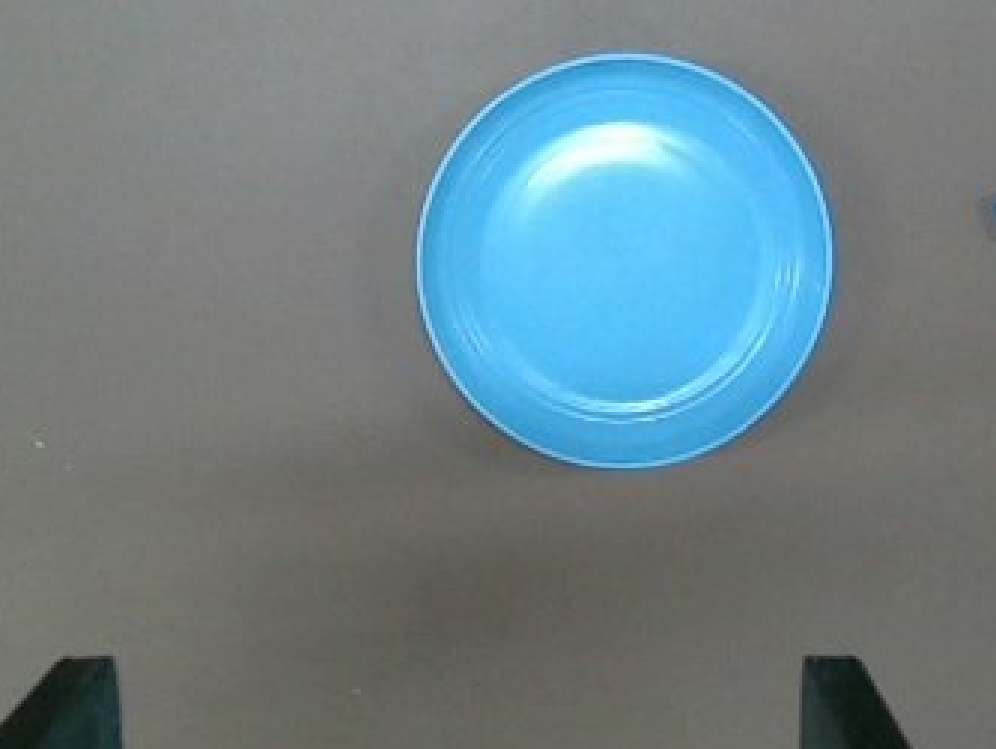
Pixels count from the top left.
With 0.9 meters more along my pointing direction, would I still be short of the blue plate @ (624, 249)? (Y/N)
N
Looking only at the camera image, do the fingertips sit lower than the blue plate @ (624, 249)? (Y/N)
Y
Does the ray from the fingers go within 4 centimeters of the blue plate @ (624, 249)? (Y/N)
N
